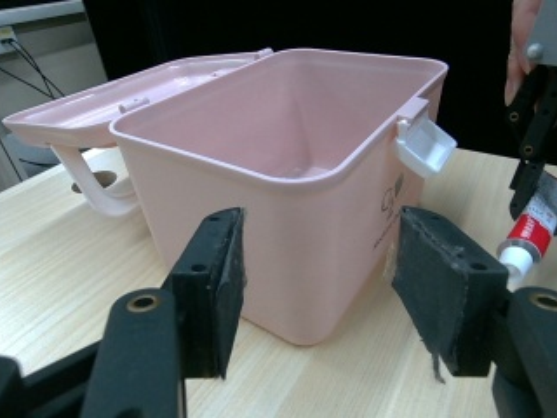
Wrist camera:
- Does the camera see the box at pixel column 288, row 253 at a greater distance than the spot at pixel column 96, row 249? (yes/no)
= no
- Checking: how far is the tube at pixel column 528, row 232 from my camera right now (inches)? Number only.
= 8.0
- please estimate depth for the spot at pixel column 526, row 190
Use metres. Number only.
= 0.236
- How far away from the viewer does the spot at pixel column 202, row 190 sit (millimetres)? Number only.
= 201
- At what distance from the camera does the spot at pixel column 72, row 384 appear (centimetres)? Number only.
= 6.6
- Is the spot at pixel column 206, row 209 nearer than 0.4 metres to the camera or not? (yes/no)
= yes
